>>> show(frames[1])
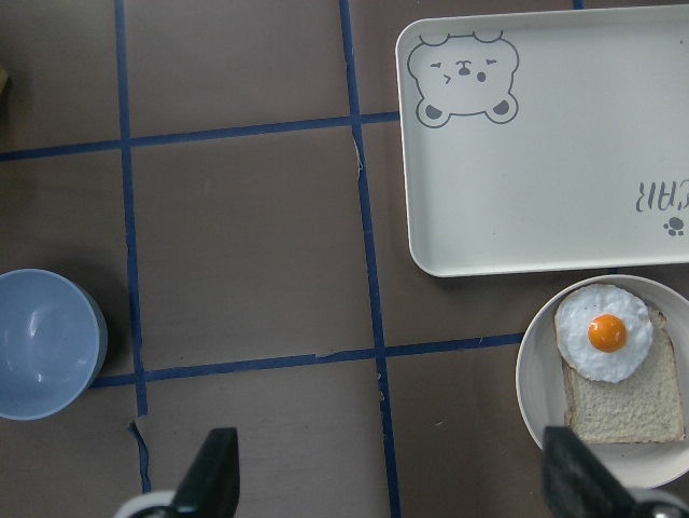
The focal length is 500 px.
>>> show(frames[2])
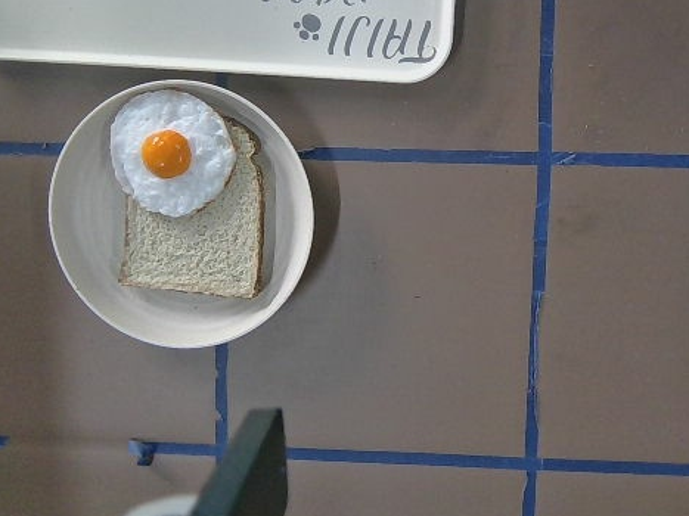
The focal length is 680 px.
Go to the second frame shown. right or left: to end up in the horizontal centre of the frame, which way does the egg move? right
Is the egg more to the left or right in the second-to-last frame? right
